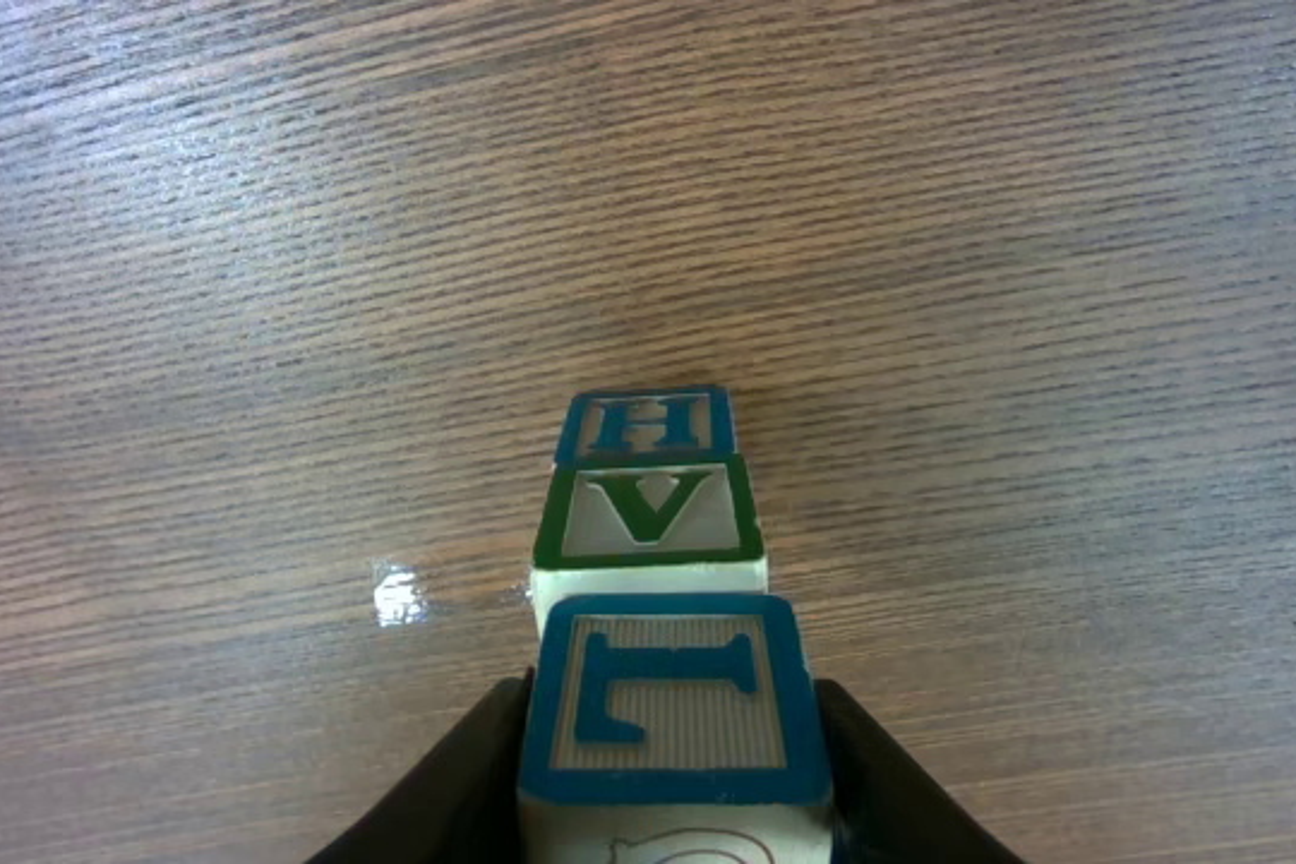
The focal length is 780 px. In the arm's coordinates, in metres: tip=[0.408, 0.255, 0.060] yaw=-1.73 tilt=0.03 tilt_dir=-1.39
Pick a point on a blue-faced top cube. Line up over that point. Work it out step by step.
Blue-faced top cube: pixel (632, 428)
Where the gripper would land: (660, 464)
Offset right in the picture ≈ -0.005 m
Offset up in the picture ≈ 0.016 m
Picture right, in the arm's axes = (cos(yaw), sin(yaw)) = (cos(-1.73), sin(-1.73)) = (-0.159, -0.987)
Picture up, in the arm's axes = (-sin(yaw), cos(yaw)) = (0.987, -0.159)
Move = offset right × picture right + offset up × picture up = -0.005 × (-0.159, -0.987) + 0.016 × (0.987, -0.159) = (0.017, 0.002) m
New position = tip + move = (0.408, 0.255) + (0.017, 0.002) = (0.425, 0.257) m
Length of the move = √(0.017² + 0.002²) = 0.017 m
Lined up to begin with (within 0.02 m)? 0.017 < 0.02, so yes
